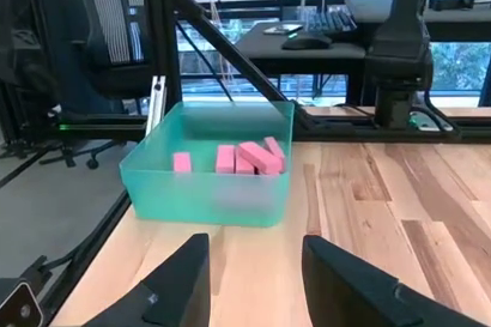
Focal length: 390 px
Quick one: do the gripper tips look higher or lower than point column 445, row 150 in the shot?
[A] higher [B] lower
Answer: B
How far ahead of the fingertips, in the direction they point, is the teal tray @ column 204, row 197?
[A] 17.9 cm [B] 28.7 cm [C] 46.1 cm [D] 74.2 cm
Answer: B
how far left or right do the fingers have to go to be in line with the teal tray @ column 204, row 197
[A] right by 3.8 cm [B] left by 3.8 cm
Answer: B
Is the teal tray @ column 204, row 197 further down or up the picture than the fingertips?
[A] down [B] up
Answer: B
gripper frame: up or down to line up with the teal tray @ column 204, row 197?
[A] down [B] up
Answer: A
